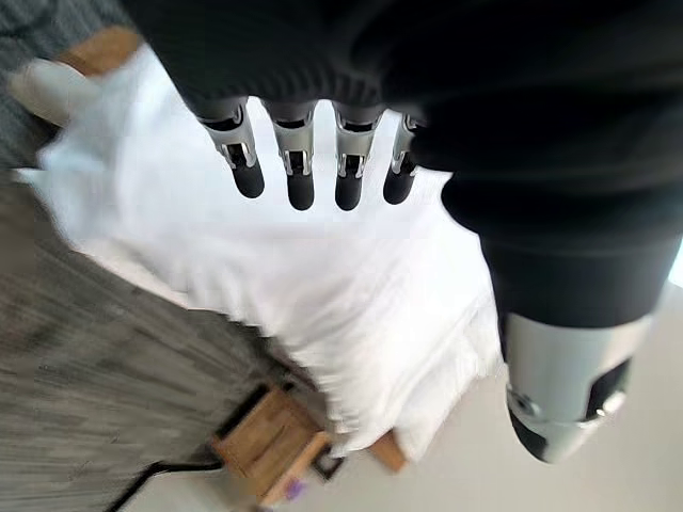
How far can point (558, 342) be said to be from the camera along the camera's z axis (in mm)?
67

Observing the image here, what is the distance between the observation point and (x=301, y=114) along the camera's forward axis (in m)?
0.120

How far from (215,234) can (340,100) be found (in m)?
0.285

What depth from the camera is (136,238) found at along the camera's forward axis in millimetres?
306

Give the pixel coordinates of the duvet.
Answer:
(321, 277)

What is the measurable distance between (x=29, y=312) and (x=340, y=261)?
704 mm

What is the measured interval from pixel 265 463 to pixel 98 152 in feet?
4.228

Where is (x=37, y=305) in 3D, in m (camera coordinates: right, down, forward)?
(-0.638, 0.063, 0.685)

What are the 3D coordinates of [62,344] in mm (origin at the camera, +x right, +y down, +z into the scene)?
(-654, 158, 764)

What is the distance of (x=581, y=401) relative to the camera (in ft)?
0.240

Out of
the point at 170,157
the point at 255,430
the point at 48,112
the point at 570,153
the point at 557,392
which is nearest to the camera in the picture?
the point at 570,153

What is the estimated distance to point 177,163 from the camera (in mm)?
312

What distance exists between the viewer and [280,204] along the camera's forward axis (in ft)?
1.139

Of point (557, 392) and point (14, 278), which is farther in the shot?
point (14, 278)

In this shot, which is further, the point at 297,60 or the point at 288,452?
the point at 288,452

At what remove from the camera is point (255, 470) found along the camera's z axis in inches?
50.47

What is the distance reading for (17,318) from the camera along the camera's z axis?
0.671 m

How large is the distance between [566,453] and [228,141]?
14.4 centimetres
